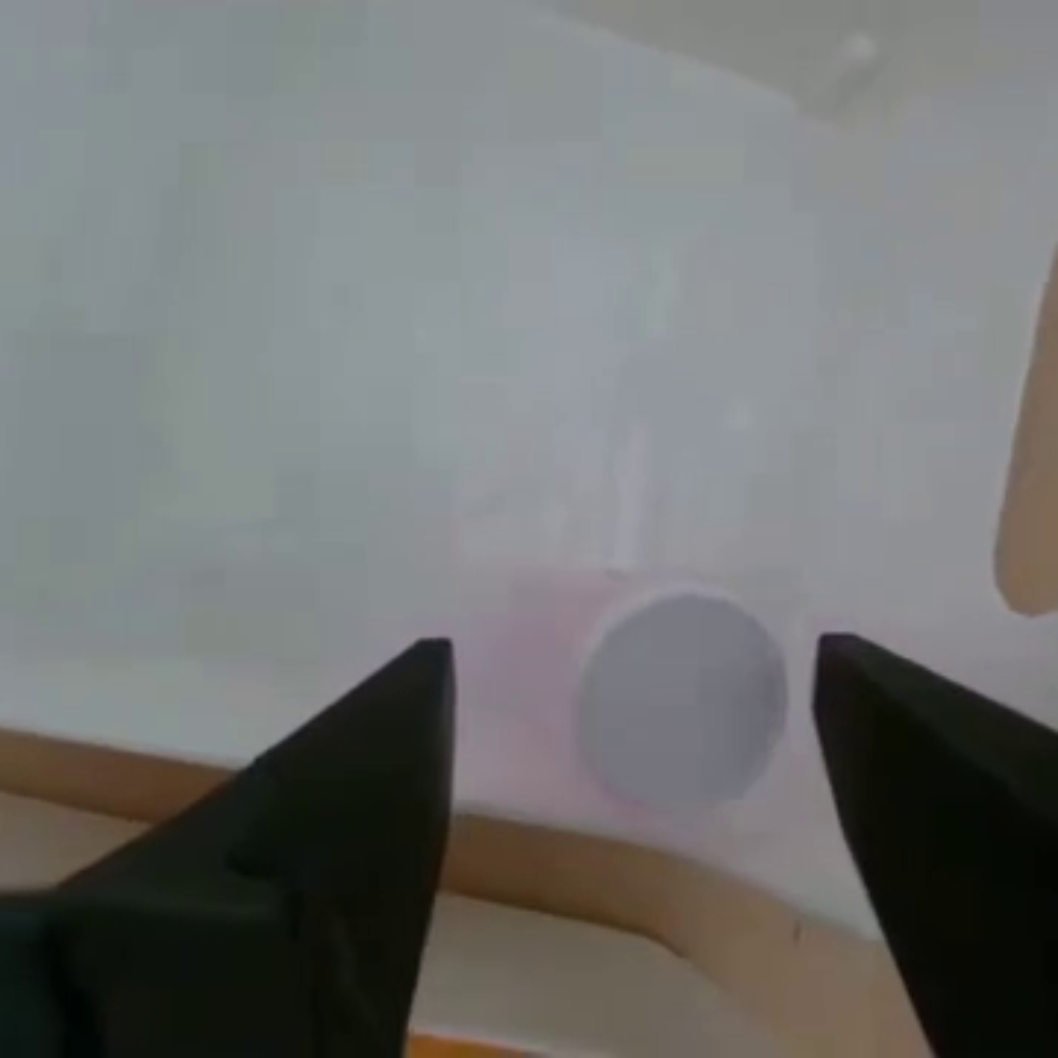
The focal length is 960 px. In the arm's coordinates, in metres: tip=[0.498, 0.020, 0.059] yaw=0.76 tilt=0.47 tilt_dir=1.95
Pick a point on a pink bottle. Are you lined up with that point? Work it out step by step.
Pink bottle: at (680, 697)
Where the gripper would land: (646, 693)
Error right in the image ~ 0.001 m
Error up in the image ~ 0.000 m
Image right, in the arm's axes = (cos(yaw), sin(yaw)) = (cos(0.76), sin(0.76)) = (0.725, 0.689)
Image up, in the arm's axes = (-sin(yaw), cos(yaw)) = (-0.689, 0.725)
Move = error right * image right + error up * image up = 0.001 * (0.725, 0.689) + 0.000 * (-0.689, 0.725) = (0.001, 0.001) m
Goal = tip + move = (0.498, 0.020) + (0.001, 0.001) = (0.499, 0.021) m
Distance to move = sqrt(0.001**2 + 0.001**2) = 0.001 m
Lined up (within 0.02 m)? 0.001 < 0.02, so yes
